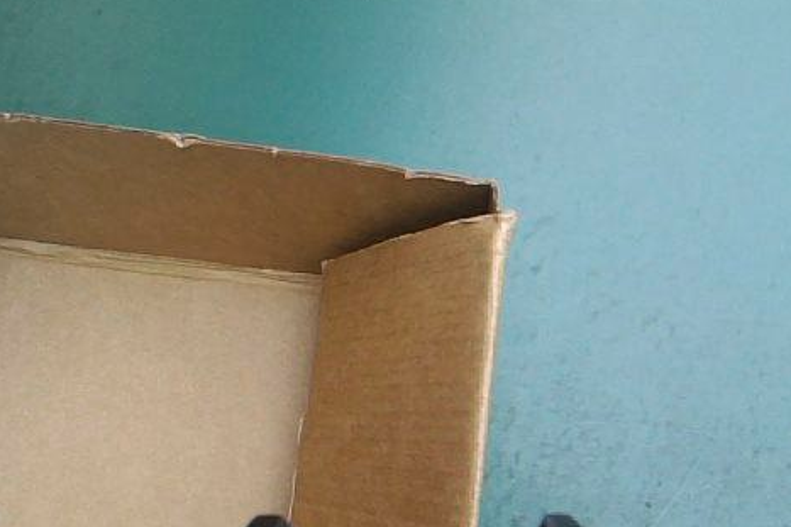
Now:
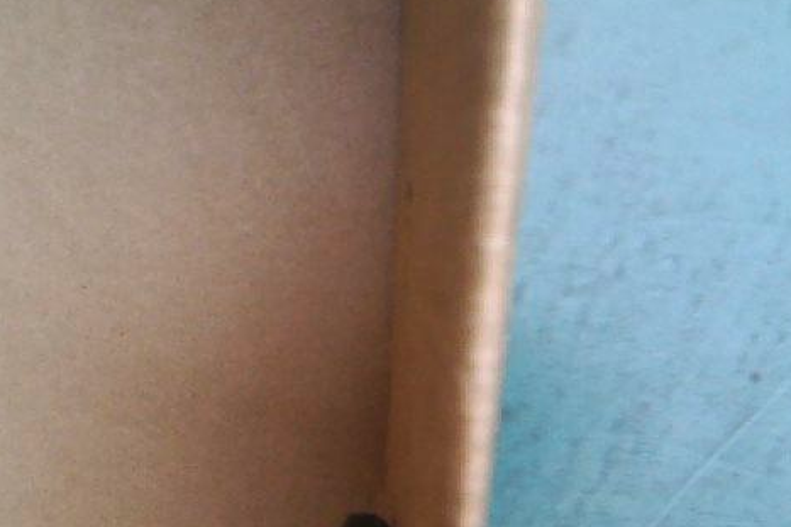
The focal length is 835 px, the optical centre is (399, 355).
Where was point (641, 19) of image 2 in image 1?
[569, 327]
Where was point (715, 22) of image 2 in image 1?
[606, 328]
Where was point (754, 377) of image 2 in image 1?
[647, 505]
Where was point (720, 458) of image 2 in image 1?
out of view
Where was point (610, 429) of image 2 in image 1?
out of view
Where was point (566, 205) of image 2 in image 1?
[539, 414]
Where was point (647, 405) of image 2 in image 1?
[590, 520]
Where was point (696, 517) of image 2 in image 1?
out of view
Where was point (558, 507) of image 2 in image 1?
out of view
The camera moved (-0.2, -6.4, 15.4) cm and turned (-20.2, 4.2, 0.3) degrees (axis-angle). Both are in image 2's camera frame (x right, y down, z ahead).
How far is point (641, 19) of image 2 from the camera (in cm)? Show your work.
Same point in image 1: (569, 327)
Lens distortion: small
Corrected for the turn = (569, 327) rotated by (20.2, -4.2, -0.3) degrees = (515, 17)
Disparity in x = 515 - 641 = -126 px
Pixels from centre = 515 - 399 = 116 px
Depth = (focal length * move right - pixels from centre * move ahead) / disparity = (835 * (-0.2) - 116 * 15.4) / (-126) = (-167 - 1786.4) / (-126) = -1953.4 / (-126) = 15.5 cm
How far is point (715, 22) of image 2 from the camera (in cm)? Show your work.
Same point in image 1: (606, 328)
Lens distortion: small
Corrected for the turn = (606, 328) rotated by (20.2, -4.2, -0.3) degrees = (554, 19)
Disparity in x = 554 - 715 = -161 px
Pixels from centre = 554 - 399 = 155 px
Depth = (focal length * move right - pixels from centre * move ahead) / disparity = (835 * (-0.2) - 155 * 15.4) / (-161) = (-167 - 2387) / (-161) = -2554 / (-161) = 15.9 cm
